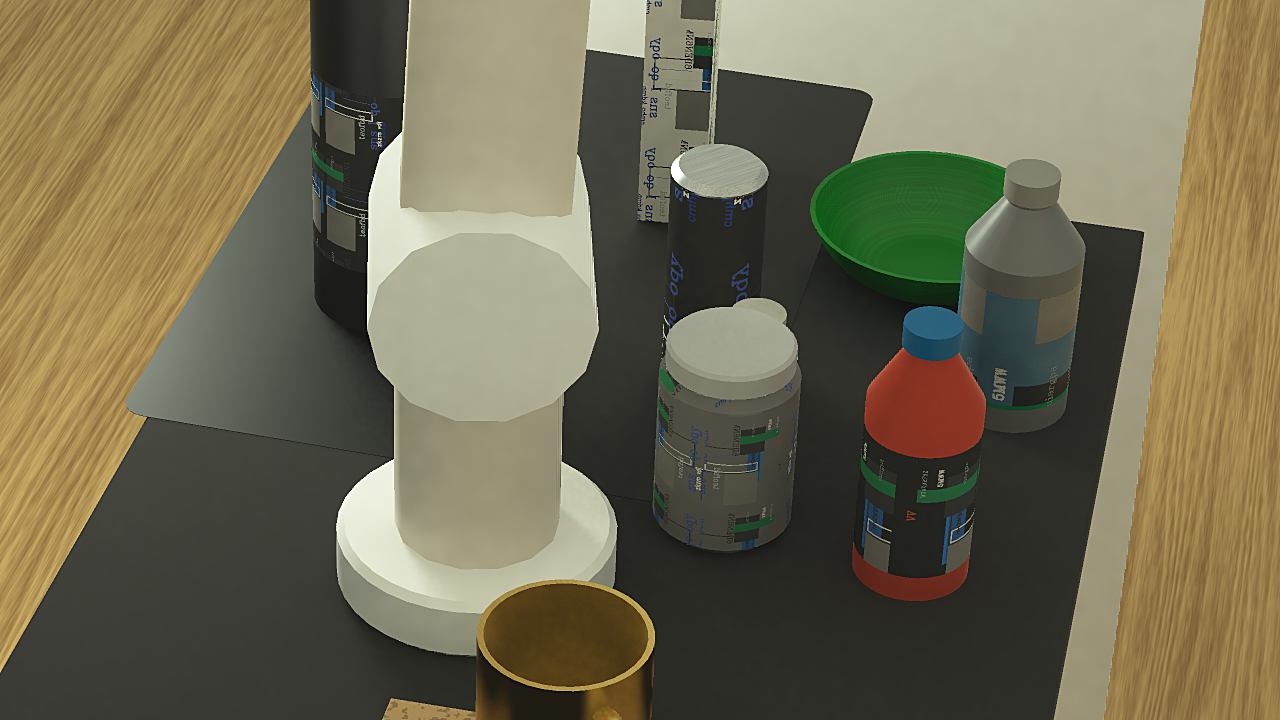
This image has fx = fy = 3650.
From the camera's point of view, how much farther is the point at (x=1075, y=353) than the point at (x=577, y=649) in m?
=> The gap is 0.41 m.
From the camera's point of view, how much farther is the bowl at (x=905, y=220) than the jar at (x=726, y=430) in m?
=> The gap is 0.32 m.
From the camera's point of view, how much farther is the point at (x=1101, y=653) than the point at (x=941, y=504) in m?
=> The gap is 0.94 m.
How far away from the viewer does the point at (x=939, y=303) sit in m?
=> Around 2.09 m.
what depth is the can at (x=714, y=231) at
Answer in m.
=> The depth is 1.97 m.
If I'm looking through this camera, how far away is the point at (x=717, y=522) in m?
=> The depth is 1.90 m.
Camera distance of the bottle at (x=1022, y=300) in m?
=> I'd estimate 1.97 m.
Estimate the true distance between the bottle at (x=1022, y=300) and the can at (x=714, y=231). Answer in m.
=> 0.17 m
